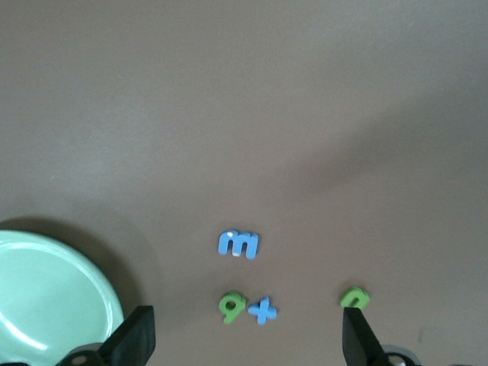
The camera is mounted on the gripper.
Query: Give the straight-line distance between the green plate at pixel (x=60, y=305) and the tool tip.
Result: ~27 cm.
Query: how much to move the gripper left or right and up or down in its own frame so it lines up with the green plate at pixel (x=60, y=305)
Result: 21 cm left / 6 cm down.
